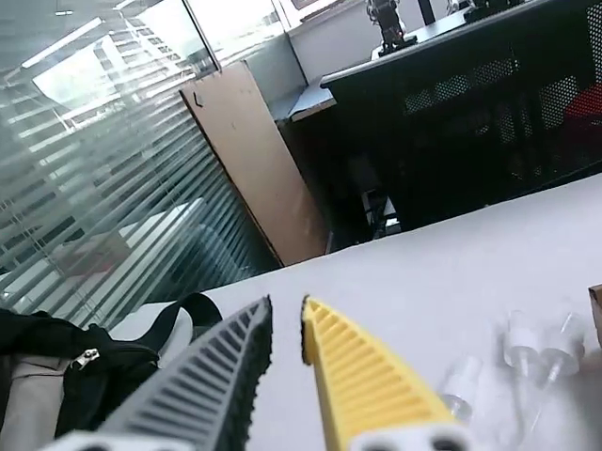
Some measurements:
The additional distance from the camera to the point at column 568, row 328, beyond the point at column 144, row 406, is 23.6 cm.
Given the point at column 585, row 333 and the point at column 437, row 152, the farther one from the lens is the point at column 437, row 152.
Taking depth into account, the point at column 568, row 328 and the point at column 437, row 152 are 35.9 cm apart.
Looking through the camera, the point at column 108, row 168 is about 99.0 cm away.
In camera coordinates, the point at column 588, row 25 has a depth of 46.6 cm.
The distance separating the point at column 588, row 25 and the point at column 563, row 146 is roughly 16.5 cm.
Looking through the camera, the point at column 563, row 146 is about 57.9 cm away.
